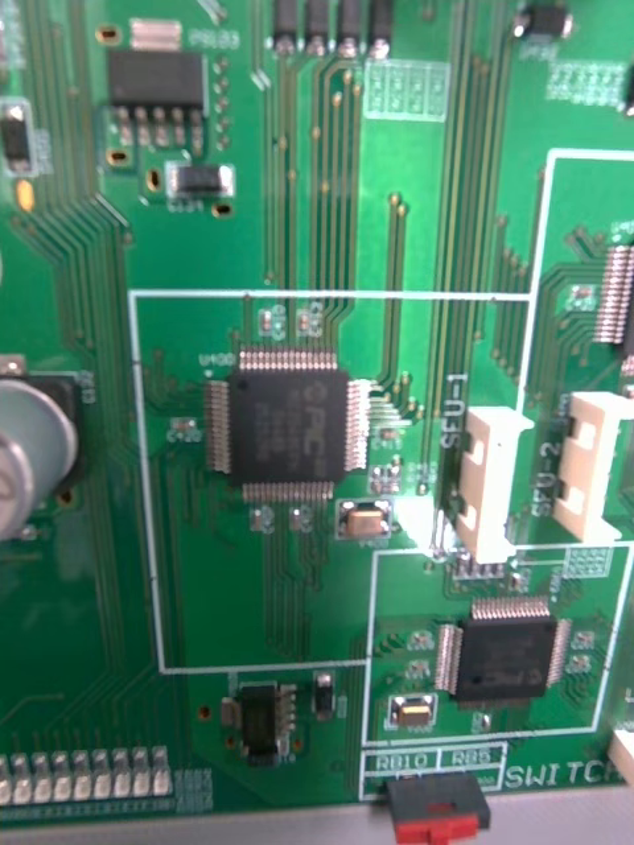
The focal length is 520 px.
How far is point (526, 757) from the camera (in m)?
0.058
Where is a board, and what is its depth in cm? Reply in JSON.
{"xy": [373, 256], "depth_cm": 4.1}
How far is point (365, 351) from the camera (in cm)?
4.3
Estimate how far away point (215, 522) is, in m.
0.047
